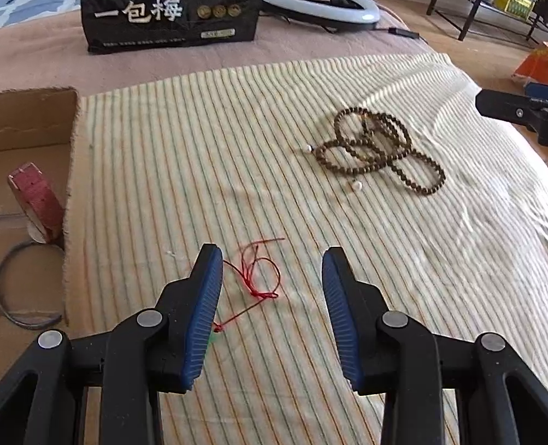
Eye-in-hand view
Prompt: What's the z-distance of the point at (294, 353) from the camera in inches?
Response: 8.2

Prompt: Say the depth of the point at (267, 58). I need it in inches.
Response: 15.6

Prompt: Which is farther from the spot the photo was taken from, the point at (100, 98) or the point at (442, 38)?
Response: point at (442, 38)

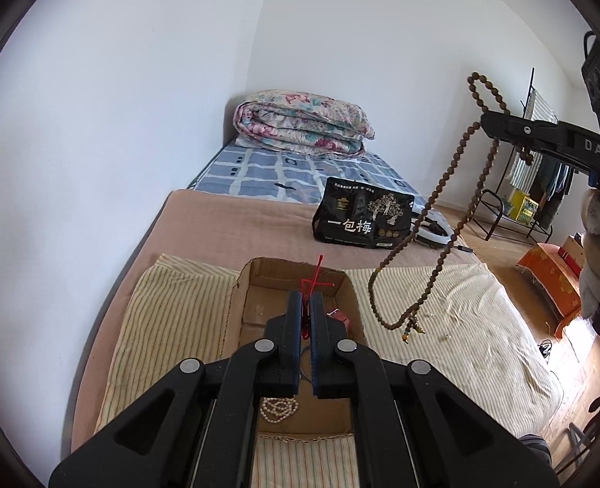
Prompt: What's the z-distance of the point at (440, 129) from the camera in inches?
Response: 61.2

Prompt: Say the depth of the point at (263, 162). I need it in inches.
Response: 38.7

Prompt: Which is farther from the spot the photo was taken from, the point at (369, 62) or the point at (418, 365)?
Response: point at (369, 62)

